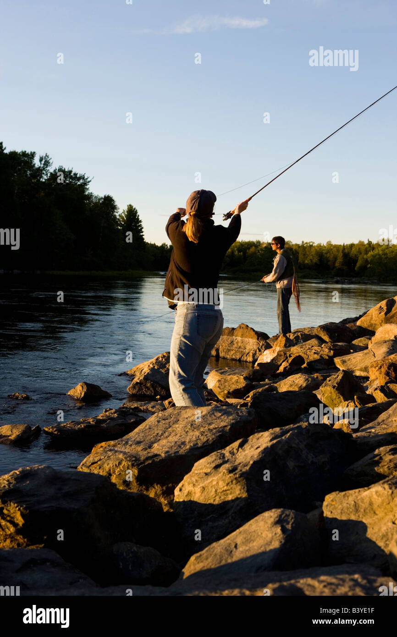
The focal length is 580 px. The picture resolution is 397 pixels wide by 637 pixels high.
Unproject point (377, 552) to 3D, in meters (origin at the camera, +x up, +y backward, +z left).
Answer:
(-1.30, -3.23, -0.99)

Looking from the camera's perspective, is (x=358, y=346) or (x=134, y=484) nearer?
(x=134, y=484)

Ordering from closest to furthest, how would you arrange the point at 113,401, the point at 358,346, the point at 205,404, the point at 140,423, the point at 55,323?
the point at 205,404 < the point at 140,423 < the point at 113,401 < the point at 358,346 < the point at 55,323

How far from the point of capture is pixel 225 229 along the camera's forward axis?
4832 mm

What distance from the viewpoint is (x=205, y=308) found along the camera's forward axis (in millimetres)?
4828

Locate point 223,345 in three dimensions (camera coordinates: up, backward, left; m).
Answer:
(-0.66, -14.05, -0.61)

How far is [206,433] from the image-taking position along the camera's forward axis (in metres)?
4.70

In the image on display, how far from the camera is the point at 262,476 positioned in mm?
3975

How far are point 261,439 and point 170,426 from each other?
3.21 ft

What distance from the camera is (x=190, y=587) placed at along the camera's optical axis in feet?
9.14

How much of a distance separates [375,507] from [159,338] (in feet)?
42.7

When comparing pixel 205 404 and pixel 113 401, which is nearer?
pixel 205 404

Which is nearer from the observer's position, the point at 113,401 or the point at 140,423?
the point at 140,423

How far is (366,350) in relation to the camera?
10.6 metres

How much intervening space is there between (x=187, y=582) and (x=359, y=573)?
844 mm

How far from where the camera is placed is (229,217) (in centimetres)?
642

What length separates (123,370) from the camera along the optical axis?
455 inches

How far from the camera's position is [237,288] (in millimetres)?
47562

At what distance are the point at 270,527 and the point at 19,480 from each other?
1691mm

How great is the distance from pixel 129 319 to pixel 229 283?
136ft

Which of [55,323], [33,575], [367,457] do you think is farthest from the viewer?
[55,323]

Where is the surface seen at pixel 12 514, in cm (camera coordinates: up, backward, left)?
(-121, -357, 115)
